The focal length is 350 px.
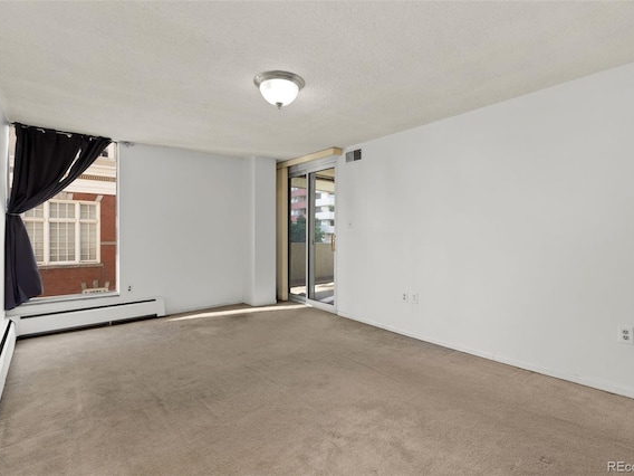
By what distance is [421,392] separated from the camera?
2704mm

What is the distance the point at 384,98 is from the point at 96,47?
2.24 m

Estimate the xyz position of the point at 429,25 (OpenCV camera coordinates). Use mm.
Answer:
(659, -1248, 2068)

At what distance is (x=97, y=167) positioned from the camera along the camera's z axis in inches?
239

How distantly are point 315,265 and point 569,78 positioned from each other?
4.09m

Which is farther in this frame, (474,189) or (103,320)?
(103,320)

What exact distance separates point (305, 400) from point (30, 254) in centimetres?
359

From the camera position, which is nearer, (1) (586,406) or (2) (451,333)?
(1) (586,406)

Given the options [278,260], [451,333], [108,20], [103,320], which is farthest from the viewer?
[278,260]

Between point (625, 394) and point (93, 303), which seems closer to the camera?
point (625, 394)

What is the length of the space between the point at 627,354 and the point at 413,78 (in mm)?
2642

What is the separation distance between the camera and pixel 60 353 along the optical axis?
3633mm

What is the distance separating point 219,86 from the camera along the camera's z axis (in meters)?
2.96

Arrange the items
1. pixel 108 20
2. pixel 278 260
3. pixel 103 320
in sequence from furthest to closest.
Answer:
pixel 278 260
pixel 103 320
pixel 108 20

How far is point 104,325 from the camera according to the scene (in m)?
4.70

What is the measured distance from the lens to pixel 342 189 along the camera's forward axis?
5.15 metres

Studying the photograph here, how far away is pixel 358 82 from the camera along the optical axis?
2856 millimetres

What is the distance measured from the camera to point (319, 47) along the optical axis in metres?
2.31

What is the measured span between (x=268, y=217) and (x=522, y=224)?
3.95m

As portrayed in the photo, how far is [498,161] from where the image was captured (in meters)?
3.36

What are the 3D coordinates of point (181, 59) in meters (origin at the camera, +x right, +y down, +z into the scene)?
(-0.95, -1.25, 2.50)

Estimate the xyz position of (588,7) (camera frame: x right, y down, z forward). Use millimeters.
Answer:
(1481, -1256, 1905)

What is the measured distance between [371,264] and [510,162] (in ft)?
6.87
